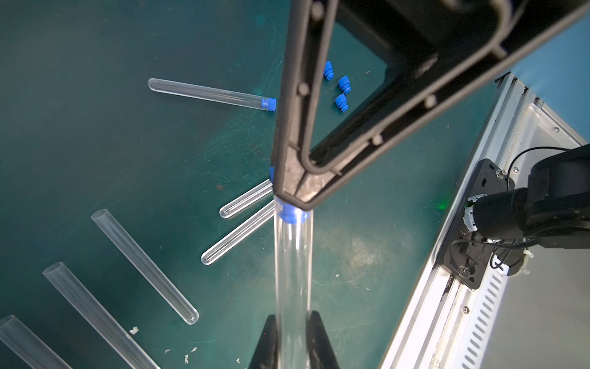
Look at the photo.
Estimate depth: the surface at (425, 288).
About 28.6 cm
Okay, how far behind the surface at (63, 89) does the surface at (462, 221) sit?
About 7.4 cm
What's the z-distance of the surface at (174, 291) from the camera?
About 22.1 cm
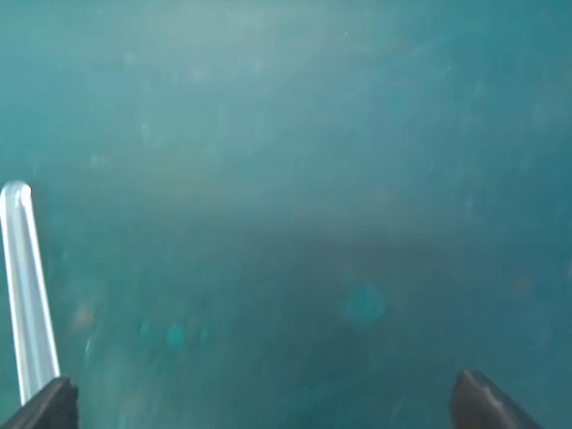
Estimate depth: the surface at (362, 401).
About 17.5 cm
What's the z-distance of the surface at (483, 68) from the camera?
About 24.5 cm
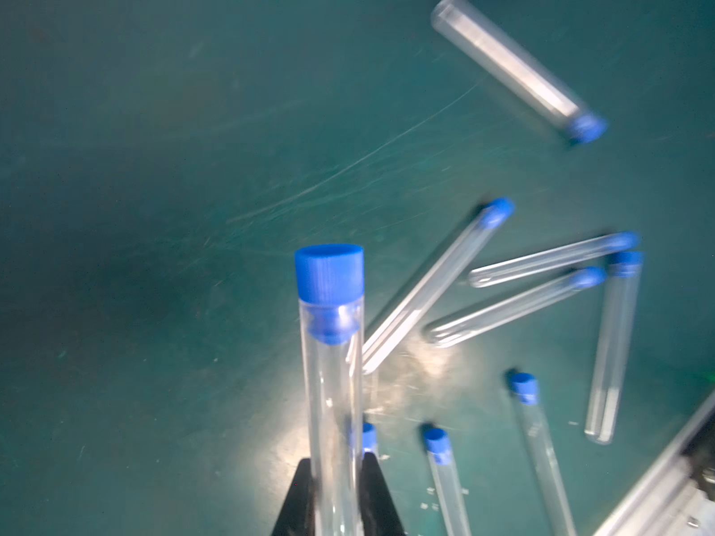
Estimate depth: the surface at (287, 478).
About 18.7 cm
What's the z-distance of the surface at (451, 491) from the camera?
About 23.0 cm
